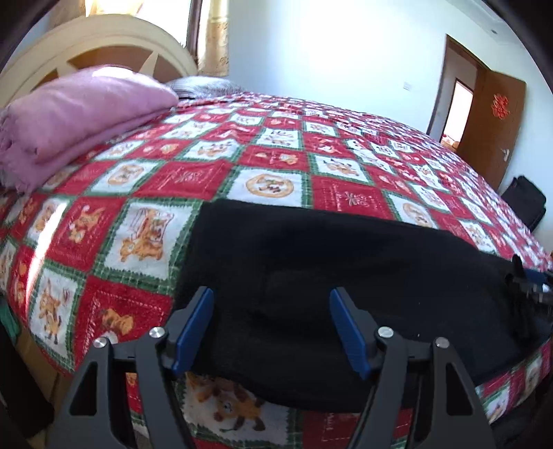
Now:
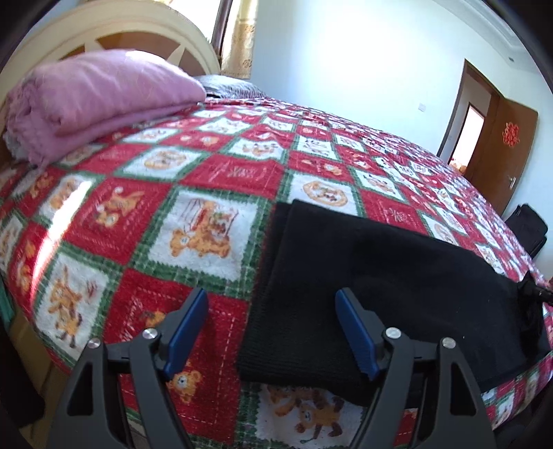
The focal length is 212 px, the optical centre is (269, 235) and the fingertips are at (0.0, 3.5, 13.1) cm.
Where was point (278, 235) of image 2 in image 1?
[196, 235]
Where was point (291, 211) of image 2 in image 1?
[211, 211]
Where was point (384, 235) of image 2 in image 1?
[316, 223]
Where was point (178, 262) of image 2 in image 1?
[124, 266]
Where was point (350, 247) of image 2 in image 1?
[262, 242]
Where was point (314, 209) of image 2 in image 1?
[235, 204]
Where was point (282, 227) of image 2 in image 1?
[200, 227]
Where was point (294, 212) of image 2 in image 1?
[214, 211]
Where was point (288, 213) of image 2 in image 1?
[208, 213]
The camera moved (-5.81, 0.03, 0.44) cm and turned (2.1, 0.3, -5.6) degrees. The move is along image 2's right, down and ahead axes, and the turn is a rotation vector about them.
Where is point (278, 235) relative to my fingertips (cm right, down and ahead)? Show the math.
Same point in image 1: (196, 235)
Lens distortion: small
Without the rotation = (196, 235) rotated by (-2.1, -0.3, 5.6) degrees = (195, 236)
Shift in x = 195 - 278 = -83 px
Pixels from centre = 195 - 269 = -74 px
Depth = (focal length · move right - pixels from centre · move ahead) / shift = (212 · (-5.81) - (-74) · 0.44) / (-83) = (-1231.72 - (-32.56)) / (-83) = -1199.16 / (-83) = 14.4 cm
Right of the camera = (x - centre x) · depth / focal length = (278 - 269) · 14.4 / 212 = 0.6 cm
Down from the camera = (y - centre y) · depth / focal length = (235 - 235) · 14.4 / 212 = 0.0 cm
Offset = (right, down, depth) - fingertips = (0.6, 0.0, 14.4) - (0.0, 3.5, 13.1) = (0.6, -3.5, 1.3) cm
Between the fingers? no
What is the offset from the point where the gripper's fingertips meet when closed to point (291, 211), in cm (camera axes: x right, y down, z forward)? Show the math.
Same point in image 1: (211, 211)
Lens distortion: small
Without the rotation = (211, 211) rotated by (-2.1, -0.3, 5.6) degrees = (212, 213)
Shift in x = 212 - 291 = -79 px
Pixels from centre = 212 - 269 = -57 px
Depth = (focal length · move right - pixels from centre · move ahead) / shift = (212 · (-5.81) - (-57) · 0.44) / (-79) = (-1231.72 - (-25.08)) / (-79) = -1206.64 / (-79) = 15.3 cm
Right of the camera = (x - centre x) · depth / focal length = (291 - 269) · 15.3 / 212 = 1.6 cm
Down from the camera = (y - centre y) · depth / focal length = (211 - 235) · 15.3 / 212 = -1.7 cm
Offset = (right, down, depth) - fingertips = (1.6, -1.7, 15.3) - (0.0, 3.5, 13.1) = (1.6, -5.2, 2.2) cm
Between the fingers? no
